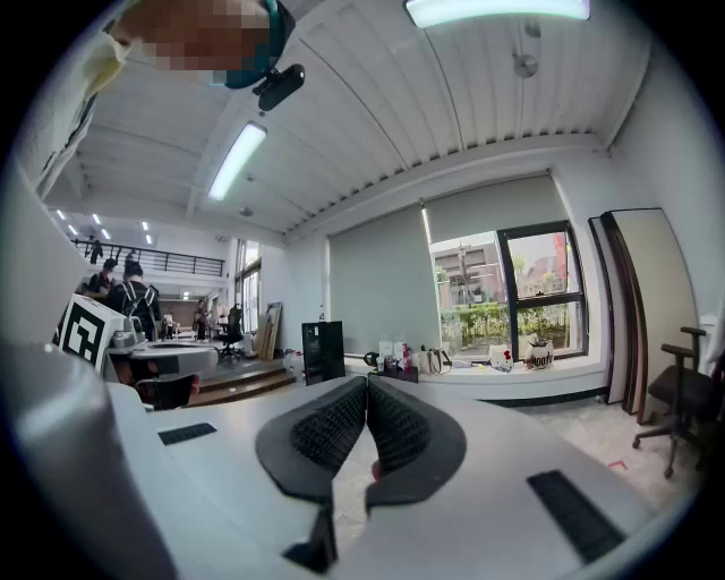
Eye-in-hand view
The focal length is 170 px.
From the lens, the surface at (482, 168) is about 158 cm away.
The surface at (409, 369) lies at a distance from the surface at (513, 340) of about 129 cm.
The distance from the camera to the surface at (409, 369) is 182 cm.
